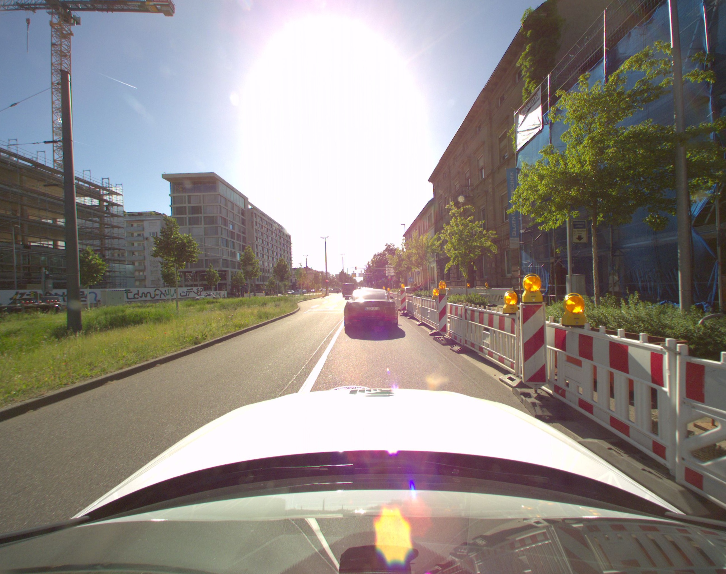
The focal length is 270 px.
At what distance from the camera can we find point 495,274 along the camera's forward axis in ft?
64.2

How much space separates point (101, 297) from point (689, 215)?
5647 centimetres

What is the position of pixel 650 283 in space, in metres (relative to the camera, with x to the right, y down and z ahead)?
(7.89, -0.05, 7.58)

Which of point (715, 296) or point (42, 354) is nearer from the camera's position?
point (42, 354)

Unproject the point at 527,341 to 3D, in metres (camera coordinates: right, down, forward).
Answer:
(2.11, 0.73, 3.59)

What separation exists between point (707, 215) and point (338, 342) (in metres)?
9.76

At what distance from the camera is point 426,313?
9.96 meters

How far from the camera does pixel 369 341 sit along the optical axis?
7.55 metres

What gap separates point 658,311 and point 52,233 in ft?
221

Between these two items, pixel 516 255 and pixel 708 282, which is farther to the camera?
pixel 516 255

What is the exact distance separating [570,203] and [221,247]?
283 feet

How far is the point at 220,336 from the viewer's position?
792 cm

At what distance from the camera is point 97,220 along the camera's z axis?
5013cm

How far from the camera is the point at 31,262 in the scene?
3745cm

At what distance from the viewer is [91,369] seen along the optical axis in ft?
15.9

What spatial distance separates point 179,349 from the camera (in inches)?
257

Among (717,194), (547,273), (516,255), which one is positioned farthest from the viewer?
(516,255)

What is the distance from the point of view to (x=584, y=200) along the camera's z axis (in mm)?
6916

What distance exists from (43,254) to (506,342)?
59.1m

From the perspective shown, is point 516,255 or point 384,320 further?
point 516,255

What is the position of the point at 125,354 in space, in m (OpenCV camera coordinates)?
(-5.42, 1.51, 6.07)

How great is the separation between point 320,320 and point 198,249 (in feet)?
30.1

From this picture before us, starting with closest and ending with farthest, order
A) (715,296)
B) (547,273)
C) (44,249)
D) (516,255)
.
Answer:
(715,296)
(547,273)
(516,255)
(44,249)
